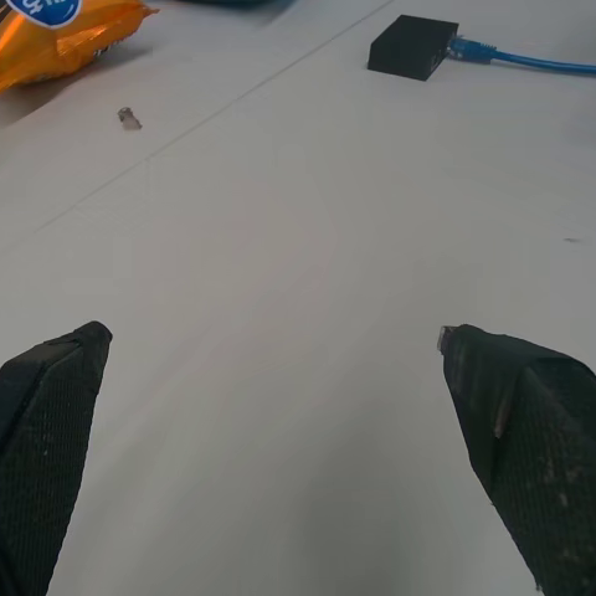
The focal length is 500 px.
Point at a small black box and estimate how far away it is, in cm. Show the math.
Location: (410, 50)
Endpoints: (376, 39), (446, 53)
Span in pixels = √((446 - 376)² + (53 - 39)²) = 71 px
Physical span ≈ 5.0 cm
Depth = focal length × physical span / span in pixels = 500 × 5.0 / 71 = 35.2 cm
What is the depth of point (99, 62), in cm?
40.7
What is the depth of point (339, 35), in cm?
39.5
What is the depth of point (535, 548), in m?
0.07
